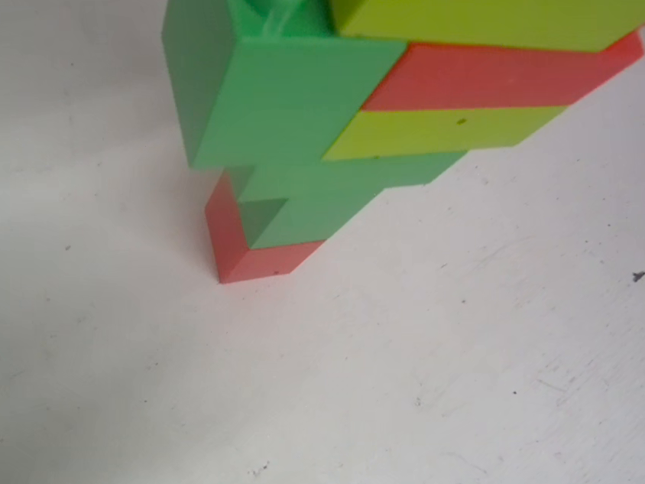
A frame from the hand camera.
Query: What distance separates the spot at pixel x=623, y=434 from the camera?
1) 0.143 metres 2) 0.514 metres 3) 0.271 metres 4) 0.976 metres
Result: 3) 0.271 metres
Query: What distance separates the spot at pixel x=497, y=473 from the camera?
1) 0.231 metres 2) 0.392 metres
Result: 1) 0.231 metres
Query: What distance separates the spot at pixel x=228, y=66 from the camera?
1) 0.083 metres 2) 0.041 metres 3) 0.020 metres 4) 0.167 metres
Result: 1) 0.083 metres
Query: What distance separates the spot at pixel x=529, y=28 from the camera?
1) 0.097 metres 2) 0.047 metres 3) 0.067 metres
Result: 1) 0.097 metres
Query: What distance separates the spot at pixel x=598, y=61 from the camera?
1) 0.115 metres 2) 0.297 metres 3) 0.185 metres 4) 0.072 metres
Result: 1) 0.115 metres
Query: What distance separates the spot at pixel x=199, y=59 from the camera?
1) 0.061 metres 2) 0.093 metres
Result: 2) 0.093 metres
